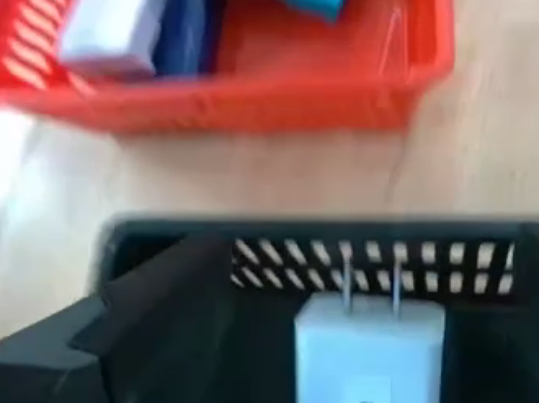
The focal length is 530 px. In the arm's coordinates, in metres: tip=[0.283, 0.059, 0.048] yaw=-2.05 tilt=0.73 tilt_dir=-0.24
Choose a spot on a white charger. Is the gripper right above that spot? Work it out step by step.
White charger: pixel (368, 359)
Spot straight below the gripper: (390, 262)
Gap right in the image ≈ -0.007 m
Gap up in the image ≈ -0.023 m
Image right, in the arm's axes = (cos(yaw), sin(yaw)) = (cos(-2.05), sin(-2.05)) = (-0.461, -0.887)
Image up, in the arm's axes = (-sin(yaw), cos(yaw)) = (0.887, -0.461)
Move = gap right · image right + gap up · image up = -0.007 · (-0.461, -0.887) + (-0.023) · (0.887, -0.461) = (-0.017, 0.017) m
New position = tip + move = (0.283, 0.059) + (-0.017, 0.017) = (0.266, 0.076) m
Distance to move = √((-0.017)² + 0.017²) = 0.024 m
Lined up (within 0.02 m)? 0.024 ≥ 0.02, so no
